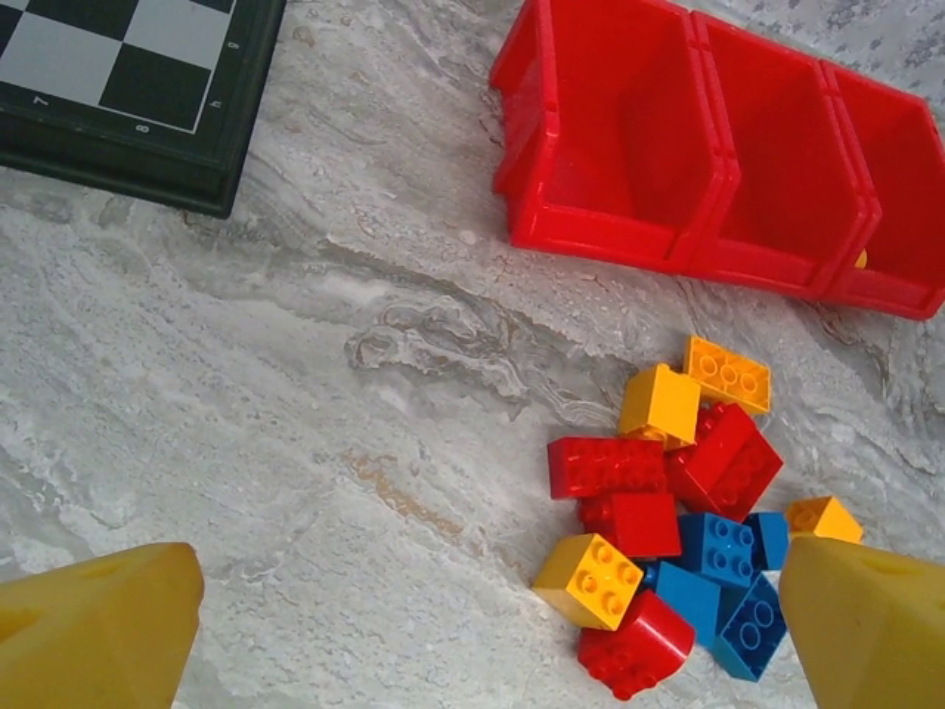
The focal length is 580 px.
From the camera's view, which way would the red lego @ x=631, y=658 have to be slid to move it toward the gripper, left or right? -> Left.
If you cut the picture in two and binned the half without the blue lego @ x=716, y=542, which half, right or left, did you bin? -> Left.
